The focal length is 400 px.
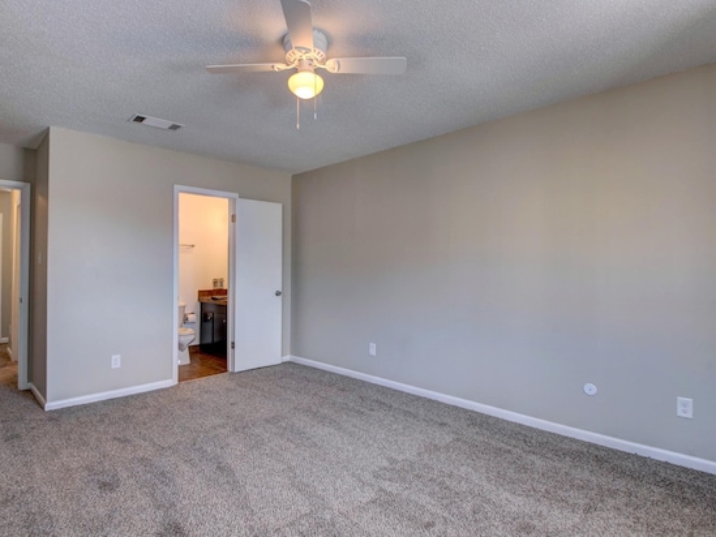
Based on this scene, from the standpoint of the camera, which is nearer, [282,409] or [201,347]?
[282,409]

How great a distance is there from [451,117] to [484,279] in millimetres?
1344

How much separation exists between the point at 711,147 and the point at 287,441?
322 centimetres

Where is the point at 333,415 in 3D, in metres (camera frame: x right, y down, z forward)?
(-0.21, 1.20, 3.24)

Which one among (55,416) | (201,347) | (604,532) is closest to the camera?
(604,532)

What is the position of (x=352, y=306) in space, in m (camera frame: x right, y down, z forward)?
(-0.06, 0.43, 4.41)

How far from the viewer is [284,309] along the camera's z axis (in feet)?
16.6

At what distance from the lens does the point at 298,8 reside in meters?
1.58

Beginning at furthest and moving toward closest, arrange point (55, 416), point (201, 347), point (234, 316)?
point (201, 347) → point (234, 316) → point (55, 416)

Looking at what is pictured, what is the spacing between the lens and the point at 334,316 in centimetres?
459

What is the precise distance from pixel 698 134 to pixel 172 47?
3.11 metres

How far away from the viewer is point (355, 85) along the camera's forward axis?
2.61m

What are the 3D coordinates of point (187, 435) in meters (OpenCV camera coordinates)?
(-1.22, 1.20, 2.78)

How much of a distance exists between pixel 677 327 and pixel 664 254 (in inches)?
17.9

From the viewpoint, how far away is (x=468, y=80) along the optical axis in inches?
101

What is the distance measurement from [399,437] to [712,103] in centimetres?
286

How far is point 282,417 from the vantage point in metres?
3.15

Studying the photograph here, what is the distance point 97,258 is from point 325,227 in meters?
2.36

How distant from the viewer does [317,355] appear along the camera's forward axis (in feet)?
15.7

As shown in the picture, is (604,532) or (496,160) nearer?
(604,532)

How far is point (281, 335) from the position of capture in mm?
4940

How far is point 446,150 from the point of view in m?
3.59

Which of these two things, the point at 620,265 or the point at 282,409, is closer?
the point at 620,265
